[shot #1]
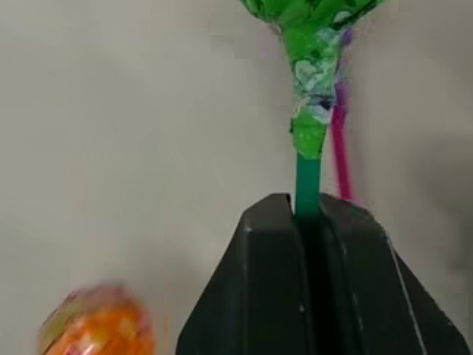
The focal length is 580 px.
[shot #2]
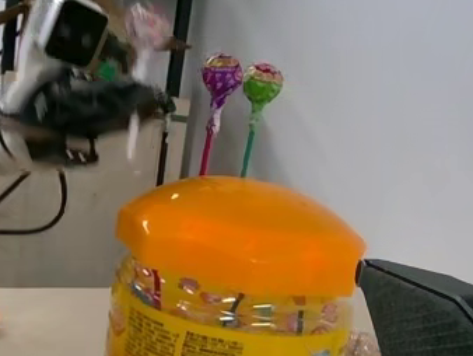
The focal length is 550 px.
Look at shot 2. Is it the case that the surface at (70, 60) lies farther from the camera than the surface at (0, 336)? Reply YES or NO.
NO
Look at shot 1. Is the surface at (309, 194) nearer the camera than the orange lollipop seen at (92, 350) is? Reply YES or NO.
YES
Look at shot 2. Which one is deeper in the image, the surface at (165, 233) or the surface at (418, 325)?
The more distant is the surface at (165, 233).
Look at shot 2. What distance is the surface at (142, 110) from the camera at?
36.1 cm, roughly.
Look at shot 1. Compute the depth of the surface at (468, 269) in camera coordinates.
Around 16.3 cm.
